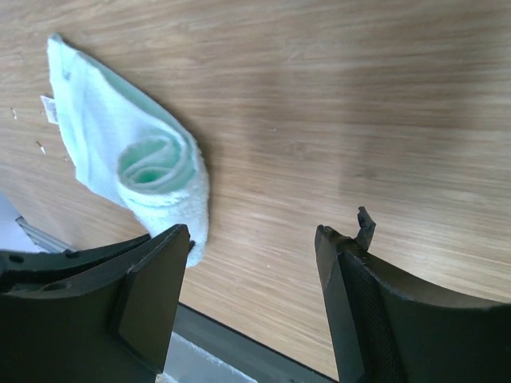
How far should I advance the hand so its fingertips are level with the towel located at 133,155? 0.06 meters
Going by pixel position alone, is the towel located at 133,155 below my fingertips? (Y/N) N
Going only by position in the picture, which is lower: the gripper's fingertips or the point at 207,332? the point at 207,332
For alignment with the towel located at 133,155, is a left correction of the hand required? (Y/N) Y
